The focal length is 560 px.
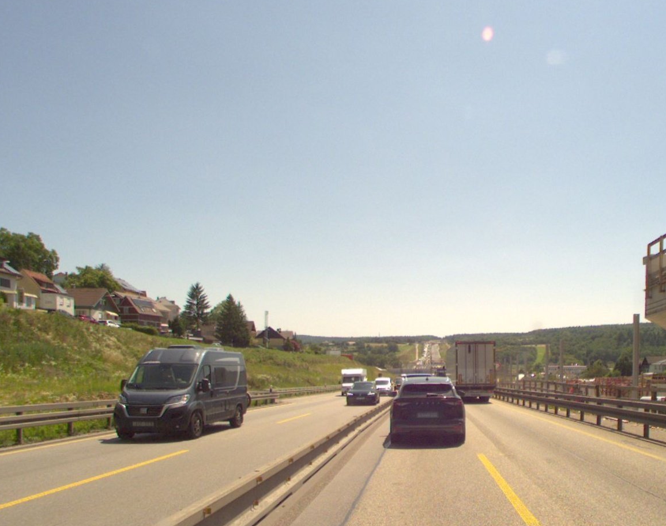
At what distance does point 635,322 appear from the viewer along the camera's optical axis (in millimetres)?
24823

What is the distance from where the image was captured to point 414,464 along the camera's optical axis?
9.36 meters

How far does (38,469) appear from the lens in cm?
1034

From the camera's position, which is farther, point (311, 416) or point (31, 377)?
point (31, 377)

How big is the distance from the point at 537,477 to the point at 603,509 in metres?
2.12

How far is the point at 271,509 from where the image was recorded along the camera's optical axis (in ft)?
20.7

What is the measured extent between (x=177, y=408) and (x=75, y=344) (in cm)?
4268

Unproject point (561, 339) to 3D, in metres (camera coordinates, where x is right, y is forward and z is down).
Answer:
(17.12, 39.33, 5.48)

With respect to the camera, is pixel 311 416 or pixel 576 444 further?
pixel 311 416

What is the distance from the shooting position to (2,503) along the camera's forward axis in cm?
739

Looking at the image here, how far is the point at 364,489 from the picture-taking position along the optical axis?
729 cm

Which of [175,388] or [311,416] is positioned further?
[311,416]

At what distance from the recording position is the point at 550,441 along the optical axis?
12.4m

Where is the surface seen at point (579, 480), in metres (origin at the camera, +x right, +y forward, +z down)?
(3.68, 7.45, 3.15)

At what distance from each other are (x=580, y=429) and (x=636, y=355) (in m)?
11.9

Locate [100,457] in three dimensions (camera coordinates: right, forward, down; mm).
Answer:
(-4676, 11803, 3995)

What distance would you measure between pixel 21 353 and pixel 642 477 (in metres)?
42.1

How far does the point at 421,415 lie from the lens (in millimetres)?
12069

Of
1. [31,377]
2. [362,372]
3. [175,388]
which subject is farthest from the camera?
[362,372]

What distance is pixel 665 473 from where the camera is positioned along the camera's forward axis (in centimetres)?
767

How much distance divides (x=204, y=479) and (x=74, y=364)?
4252 centimetres

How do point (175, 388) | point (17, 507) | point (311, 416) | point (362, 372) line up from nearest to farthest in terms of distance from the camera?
1. point (17, 507)
2. point (175, 388)
3. point (311, 416)
4. point (362, 372)

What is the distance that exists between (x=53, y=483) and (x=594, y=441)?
36.0ft
